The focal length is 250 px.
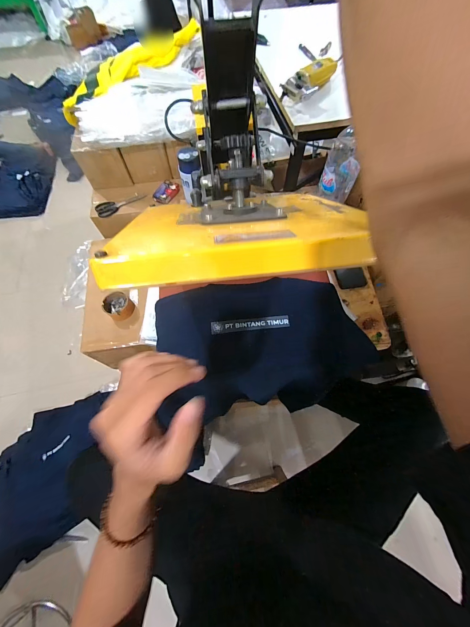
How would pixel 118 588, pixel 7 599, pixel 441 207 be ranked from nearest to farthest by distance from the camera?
1. pixel 441 207
2. pixel 118 588
3. pixel 7 599

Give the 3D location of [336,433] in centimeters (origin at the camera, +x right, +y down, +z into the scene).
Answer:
(38.9, 45.9, 97.6)

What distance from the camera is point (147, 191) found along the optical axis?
99.2cm

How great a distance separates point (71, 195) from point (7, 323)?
0.991 metres

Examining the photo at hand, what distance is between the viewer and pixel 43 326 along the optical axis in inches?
56.69

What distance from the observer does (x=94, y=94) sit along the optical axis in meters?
0.831

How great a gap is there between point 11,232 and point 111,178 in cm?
120.2

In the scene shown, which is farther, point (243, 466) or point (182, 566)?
point (243, 466)

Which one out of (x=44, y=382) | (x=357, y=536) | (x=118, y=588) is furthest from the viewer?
(x=44, y=382)

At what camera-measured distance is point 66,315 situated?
1.396 m

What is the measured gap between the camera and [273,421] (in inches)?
44.09

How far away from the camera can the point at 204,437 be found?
1.113m

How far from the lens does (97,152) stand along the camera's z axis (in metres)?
0.823

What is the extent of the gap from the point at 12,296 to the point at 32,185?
761mm

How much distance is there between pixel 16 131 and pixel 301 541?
2.880 meters

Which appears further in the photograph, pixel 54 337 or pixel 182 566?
pixel 54 337

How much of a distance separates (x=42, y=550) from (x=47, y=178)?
2.084 meters

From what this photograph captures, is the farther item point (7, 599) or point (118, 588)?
point (7, 599)

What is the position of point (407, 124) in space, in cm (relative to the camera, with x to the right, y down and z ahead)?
(8.5, -9.3, 12.5)

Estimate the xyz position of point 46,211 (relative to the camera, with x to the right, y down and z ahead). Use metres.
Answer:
(-1.280, -0.692, 1.724)

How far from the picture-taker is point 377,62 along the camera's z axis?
0.423 feet

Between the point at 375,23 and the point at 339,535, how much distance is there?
0.714 metres

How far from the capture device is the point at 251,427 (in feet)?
3.706
